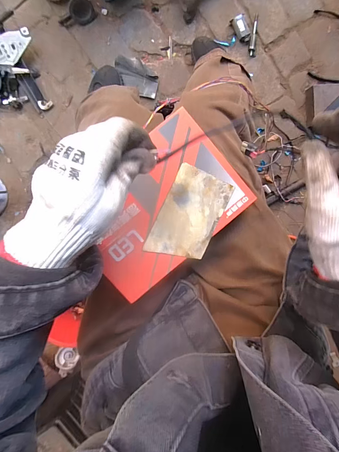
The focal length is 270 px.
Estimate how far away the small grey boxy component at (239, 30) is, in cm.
80.6
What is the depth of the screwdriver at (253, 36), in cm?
80.9
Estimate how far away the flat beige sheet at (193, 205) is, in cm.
34.5
